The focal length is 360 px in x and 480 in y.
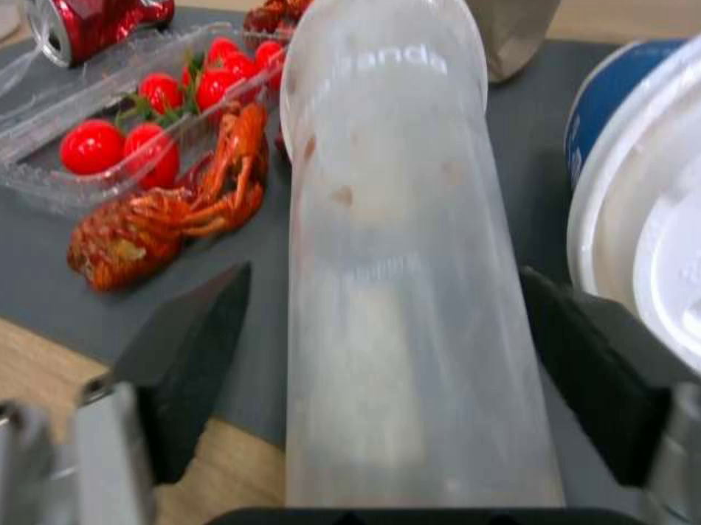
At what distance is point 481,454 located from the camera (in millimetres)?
63

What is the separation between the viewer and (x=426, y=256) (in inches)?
2.93

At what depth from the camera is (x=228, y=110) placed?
207mm

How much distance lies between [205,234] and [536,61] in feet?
1.026

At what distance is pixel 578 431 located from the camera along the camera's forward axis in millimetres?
114

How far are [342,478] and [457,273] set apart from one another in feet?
0.124

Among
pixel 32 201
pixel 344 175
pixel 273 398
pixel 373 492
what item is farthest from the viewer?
pixel 32 201

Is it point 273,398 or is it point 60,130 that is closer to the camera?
point 273,398

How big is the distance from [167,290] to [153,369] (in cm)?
9.3

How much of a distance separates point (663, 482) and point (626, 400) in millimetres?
12

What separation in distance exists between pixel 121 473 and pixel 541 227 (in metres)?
0.186

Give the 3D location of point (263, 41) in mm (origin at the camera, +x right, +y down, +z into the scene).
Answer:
(-73, -140, 300)

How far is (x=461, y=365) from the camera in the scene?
2.66 inches

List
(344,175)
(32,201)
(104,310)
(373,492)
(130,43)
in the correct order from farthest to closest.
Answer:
(130,43), (32,201), (104,310), (344,175), (373,492)

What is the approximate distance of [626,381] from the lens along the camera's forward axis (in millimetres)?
77

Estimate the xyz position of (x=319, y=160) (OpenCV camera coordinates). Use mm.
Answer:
(-9, -21, 99)

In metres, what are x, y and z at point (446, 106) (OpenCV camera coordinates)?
(0.026, -0.032, 0.098)

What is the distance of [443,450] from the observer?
62mm

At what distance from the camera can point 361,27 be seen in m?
0.115

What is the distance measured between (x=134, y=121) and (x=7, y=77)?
0.177 m

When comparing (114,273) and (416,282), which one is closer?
(416,282)

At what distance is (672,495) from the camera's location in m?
0.068
